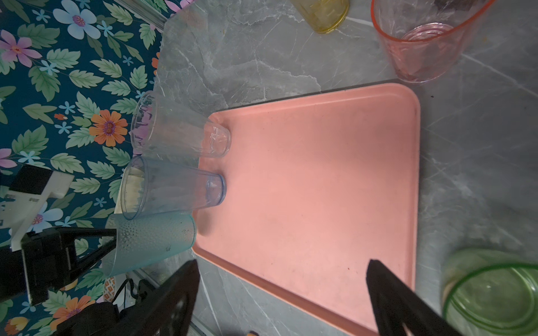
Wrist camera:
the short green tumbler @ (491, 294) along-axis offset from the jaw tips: 3.8 cm
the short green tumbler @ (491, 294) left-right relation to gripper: right
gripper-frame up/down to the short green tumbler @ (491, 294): 8.0 cm down
